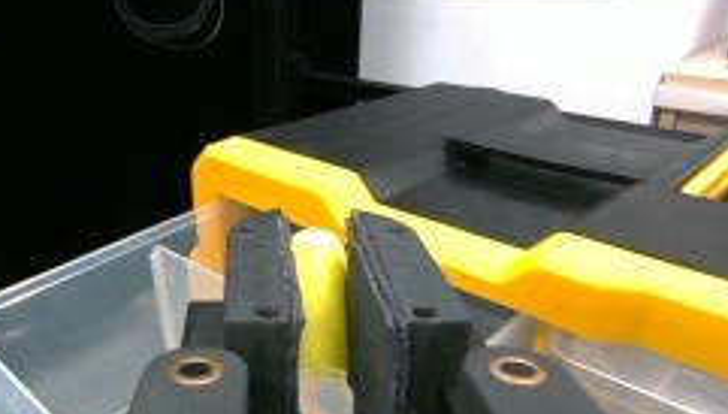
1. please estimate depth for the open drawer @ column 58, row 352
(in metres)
I'd say 0.192 metres.
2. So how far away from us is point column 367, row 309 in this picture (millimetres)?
The depth is 87 millimetres.
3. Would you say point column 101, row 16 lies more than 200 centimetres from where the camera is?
no
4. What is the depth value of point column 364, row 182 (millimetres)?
Approximately 205 millimetres.
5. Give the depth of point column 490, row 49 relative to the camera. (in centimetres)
About 139.5 centimetres.
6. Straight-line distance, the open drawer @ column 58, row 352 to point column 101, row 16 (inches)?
~47.3 inches
